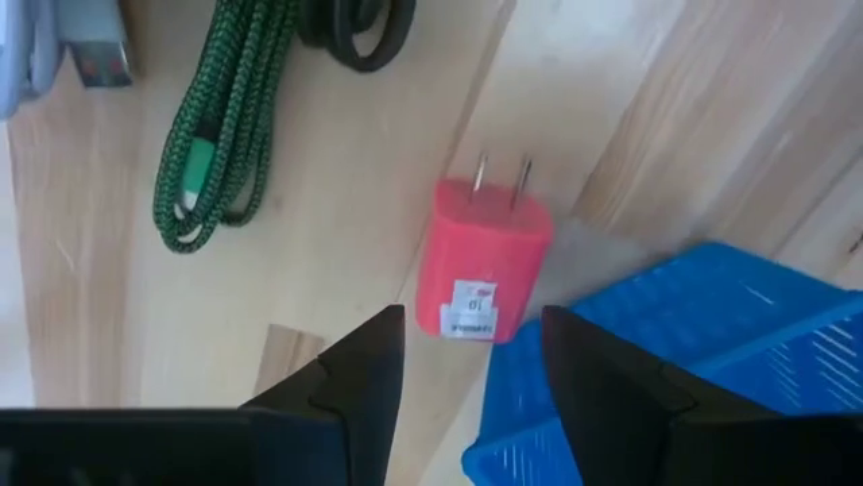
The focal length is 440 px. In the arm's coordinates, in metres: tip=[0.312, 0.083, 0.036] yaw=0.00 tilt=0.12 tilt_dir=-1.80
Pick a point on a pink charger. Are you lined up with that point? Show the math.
Pink charger: at (492, 228)
Spot straight below the gripper: (472, 287)
Offset right in the picture ~ 0.005 m
Offset up in the picture ~ 0.018 m
Picture right, in the arm's axes = (cos(yaw), sin(yaw)) = (cos(0.00), sin(0.00)) = (1.000, 0.000)
Picture up, in the arm's axes = (-sin(yaw), cos(yaw)) = (0.000, 1.000)
Move = offset right * picture right + offset up * picture up = 0.005 * (1.000, 0.000) + 0.018 * (0.000, 1.000) = (0.005, 0.018) m
Target = tip + move = (0.312, 0.083) + (0.005, 0.018) = (0.317, 0.101) m
Length of the move = sqrt(0.005**2 + 0.018**2) = 0.019 m
Lined up (within 0.02 m)? 0.019 < 0.02, so yes
